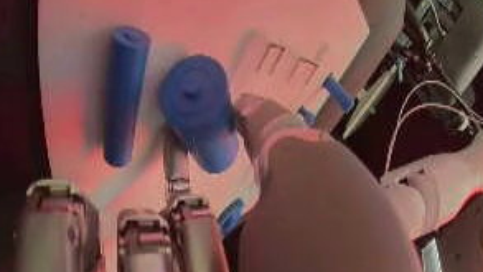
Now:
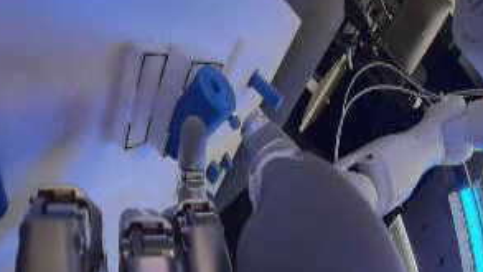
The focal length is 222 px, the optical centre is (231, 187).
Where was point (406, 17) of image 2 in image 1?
[459, 35]
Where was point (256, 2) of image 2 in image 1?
[343, 11]
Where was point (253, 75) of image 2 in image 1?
[328, 77]
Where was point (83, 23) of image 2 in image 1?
[226, 2]
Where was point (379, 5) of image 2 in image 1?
[433, 20]
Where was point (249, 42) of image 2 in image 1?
[331, 46]
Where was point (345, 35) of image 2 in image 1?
[399, 46]
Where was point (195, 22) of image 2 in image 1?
[300, 22]
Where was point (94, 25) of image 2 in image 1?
[234, 6]
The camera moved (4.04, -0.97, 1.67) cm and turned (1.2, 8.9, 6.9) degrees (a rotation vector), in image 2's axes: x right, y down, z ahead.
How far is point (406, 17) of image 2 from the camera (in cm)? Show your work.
Same point in image 1: (459, 35)
Lens distortion: too large to triangulate
Estimated depth ≈ 98.7 cm
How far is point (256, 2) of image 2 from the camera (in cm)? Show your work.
Same point in image 1: (343, 11)
Lens distortion: too large to triangulate
Estimated depth ≈ 17.1 cm
